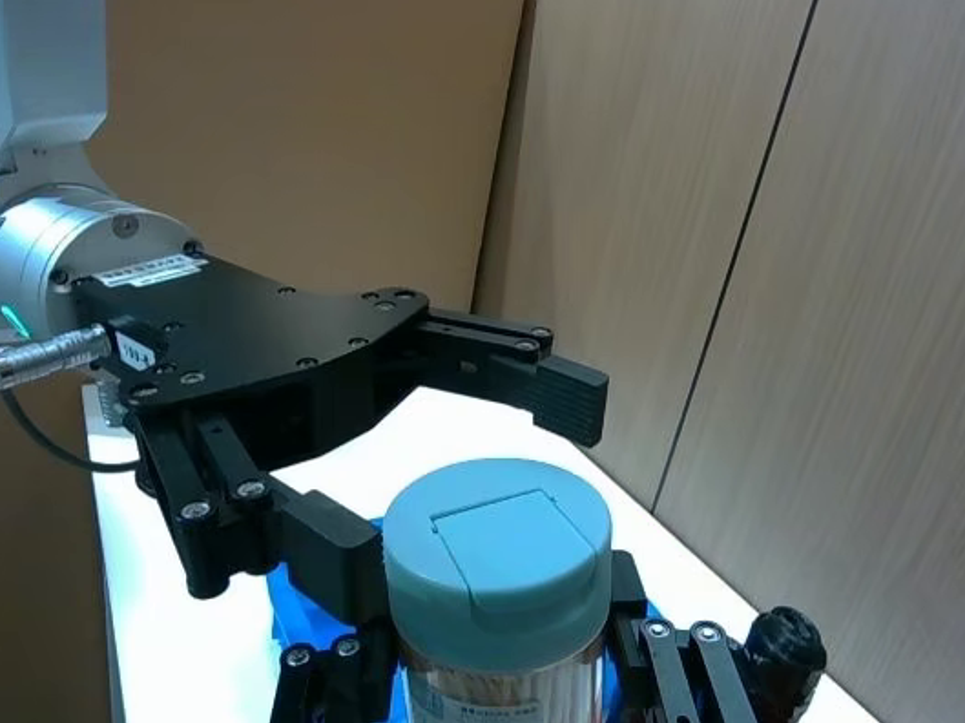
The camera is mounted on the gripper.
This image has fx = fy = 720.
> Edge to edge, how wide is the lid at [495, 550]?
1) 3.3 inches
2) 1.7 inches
2
